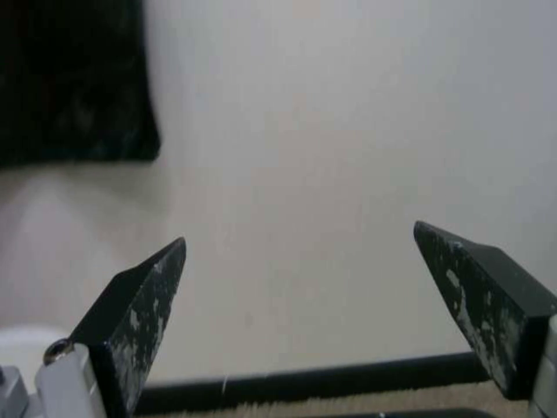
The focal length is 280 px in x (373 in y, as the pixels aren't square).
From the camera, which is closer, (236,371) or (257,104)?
(257,104)

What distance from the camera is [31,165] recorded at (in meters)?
0.418

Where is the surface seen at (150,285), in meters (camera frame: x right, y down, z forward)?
(-0.042, 0.019, 0.094)

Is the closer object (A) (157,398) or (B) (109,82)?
(B) (109,82)

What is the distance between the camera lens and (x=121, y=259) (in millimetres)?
474

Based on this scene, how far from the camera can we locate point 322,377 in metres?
0.551

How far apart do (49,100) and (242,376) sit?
46.3 centimetres

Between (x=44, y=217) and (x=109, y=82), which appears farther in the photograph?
(x=44, y=217)

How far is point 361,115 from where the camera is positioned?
17.24 inches

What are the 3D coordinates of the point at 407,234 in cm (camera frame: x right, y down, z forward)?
(23.2, 3.2, 50.2)

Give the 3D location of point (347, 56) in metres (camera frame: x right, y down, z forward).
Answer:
(0.102, -0.171, 0.412)

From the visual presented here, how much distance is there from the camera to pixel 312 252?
0.498 metres

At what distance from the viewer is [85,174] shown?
42.9 cm

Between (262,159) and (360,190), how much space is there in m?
0.168

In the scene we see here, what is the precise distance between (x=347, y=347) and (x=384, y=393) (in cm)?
9.9

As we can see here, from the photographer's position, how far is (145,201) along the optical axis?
45.0 centimetres

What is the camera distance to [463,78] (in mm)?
433

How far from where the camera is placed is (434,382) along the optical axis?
56.8 centimetres

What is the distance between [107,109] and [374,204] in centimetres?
41.0

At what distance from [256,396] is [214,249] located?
25.0 centimetres

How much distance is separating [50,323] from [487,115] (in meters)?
0.789
